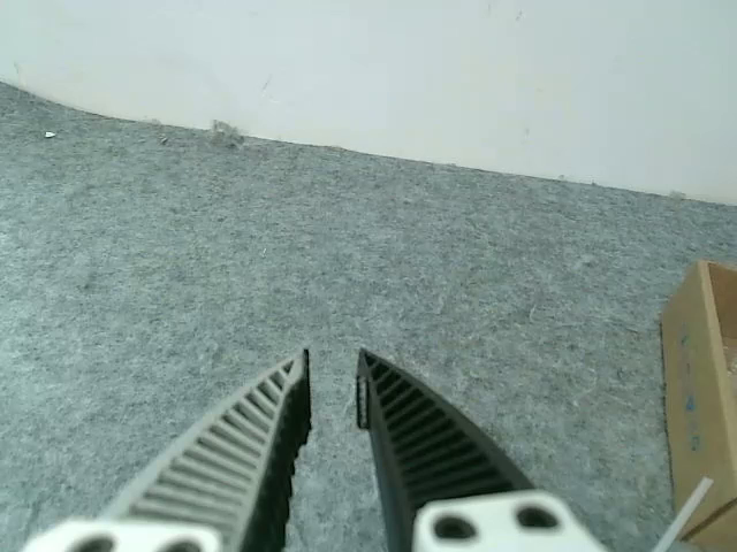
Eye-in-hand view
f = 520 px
The estimated depth of pixel column 525, row 222 from the camera is 413 millimetres.
For pixel column 501, row 231 versus pixel column 54, row 85, the deeper object is pixel column 54, row 85.
Along the viewing axis, pixel column 511, row 158 lies beyond pixel column 196, row 190 by 73 millimetres.
Pixel column 415, row 289 has a depth from the camera of 342 millimetres.
The distance separating pixel column 554, row 110 and pixel column 415, row 289 is roughly 218 millimetres.
The 3D distance between pixel column 511, row 158 and pixel column 196, row 190 comes to 282 millimetres.
The z-distance from the camera to pixel column 554, row 110 is 439 millimetres.
